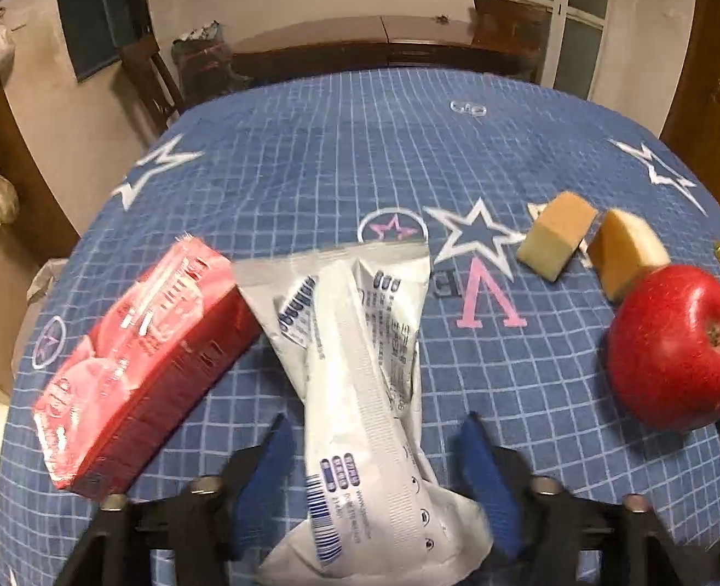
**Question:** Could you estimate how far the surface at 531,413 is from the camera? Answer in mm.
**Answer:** ~140 mm

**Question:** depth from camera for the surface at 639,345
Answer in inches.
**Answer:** ~4.3 in

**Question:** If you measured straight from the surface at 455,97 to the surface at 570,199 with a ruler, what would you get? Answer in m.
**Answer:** ~0.278 m

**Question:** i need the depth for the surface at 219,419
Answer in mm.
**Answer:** ~153 mm

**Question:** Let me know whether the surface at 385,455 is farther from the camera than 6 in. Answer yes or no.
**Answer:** No

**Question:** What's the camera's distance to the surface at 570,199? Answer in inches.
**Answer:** ~7.4 in

